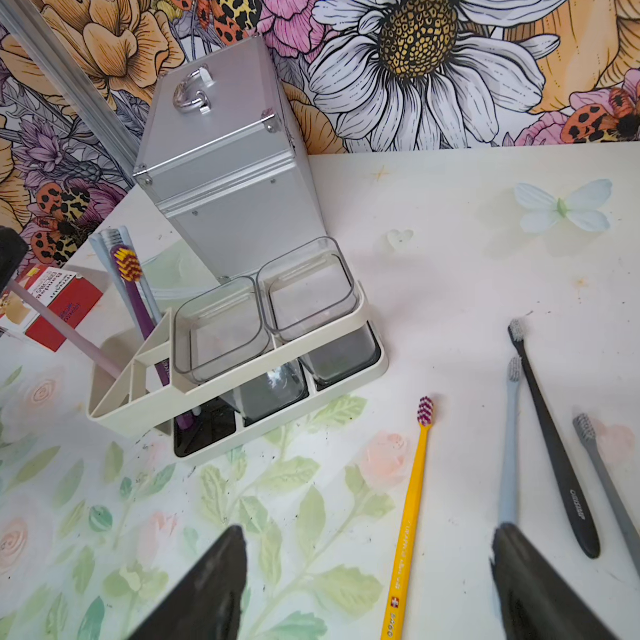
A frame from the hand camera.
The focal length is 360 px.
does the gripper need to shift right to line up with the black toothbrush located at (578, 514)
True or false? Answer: true
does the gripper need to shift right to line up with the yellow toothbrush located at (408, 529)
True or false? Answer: true
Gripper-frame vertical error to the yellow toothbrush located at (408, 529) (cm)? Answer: down by 16
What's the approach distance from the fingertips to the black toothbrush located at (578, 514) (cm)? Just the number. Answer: 11
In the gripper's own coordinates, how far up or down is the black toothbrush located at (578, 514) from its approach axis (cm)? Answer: down by 13
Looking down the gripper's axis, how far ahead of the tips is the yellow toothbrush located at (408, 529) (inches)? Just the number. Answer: 5
